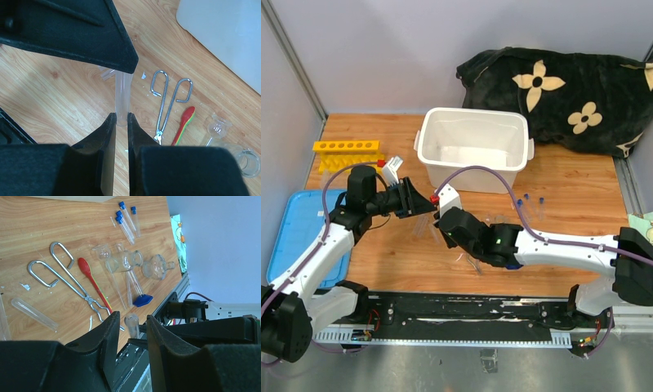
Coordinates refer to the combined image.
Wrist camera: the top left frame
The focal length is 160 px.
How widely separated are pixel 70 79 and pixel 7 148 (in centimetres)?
29.3

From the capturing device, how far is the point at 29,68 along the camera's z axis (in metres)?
0.312

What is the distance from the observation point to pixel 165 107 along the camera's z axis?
0.298 m

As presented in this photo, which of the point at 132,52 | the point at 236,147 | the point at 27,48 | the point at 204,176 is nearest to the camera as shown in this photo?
the point at 204,176

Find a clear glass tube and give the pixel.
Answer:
[122, 96]

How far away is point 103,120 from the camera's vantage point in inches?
11.66

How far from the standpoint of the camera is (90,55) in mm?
97

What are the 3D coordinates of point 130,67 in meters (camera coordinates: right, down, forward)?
(0.001, -0.020, 0.111)

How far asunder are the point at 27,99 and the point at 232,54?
38.0cm

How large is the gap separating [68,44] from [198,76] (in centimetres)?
27.4

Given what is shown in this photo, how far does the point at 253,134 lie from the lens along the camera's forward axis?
0.949 ft

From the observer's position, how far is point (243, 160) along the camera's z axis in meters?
0.212

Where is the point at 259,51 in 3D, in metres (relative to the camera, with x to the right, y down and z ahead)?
(0.186, -0.065, 0.224)

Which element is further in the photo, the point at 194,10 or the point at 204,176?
the point at 194,10

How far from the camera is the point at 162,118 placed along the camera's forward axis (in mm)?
295

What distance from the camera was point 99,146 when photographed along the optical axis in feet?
0.241

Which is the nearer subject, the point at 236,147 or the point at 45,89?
the point at 236,147

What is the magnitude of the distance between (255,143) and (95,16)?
0.344 meters
